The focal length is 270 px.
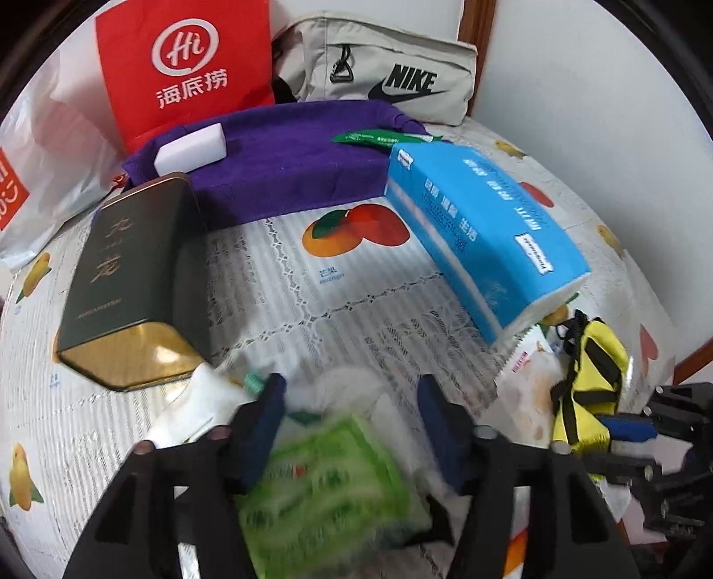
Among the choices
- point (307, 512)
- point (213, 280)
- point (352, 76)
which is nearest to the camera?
point (307, 512)

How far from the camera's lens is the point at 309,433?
0.120m

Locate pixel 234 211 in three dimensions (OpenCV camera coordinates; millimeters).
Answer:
(-91, -76, 188)

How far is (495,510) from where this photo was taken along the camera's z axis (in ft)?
0.147

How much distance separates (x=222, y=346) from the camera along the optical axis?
14.7 cm

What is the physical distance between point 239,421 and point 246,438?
0.010 meters

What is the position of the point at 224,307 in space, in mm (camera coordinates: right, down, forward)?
(-81, -2, 161)

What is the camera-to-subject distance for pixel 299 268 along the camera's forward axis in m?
0.181

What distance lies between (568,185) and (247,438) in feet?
2.272

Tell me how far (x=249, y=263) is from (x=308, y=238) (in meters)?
0.047

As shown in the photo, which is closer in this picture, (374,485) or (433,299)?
(374,485)

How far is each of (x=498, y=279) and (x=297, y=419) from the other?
0.128m

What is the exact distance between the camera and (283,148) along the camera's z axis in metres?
0.268

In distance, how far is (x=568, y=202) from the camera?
292mm

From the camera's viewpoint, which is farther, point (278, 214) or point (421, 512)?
point (278, 214)

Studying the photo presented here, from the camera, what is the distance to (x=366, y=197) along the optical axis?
22.3 centimetres

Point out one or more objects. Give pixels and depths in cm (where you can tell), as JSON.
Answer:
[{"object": "dark tin", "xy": [129, 285], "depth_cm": 9.1}, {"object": "white sponge", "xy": [190, 148], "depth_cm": 21.5}, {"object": "purple towel", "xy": [285, 164]}, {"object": "white crumpled cloth", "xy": [351, 387], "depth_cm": 14.0}, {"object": "green tissue packet", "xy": [329, 485], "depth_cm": 10.6}]

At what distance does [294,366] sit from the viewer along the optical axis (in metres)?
0.145
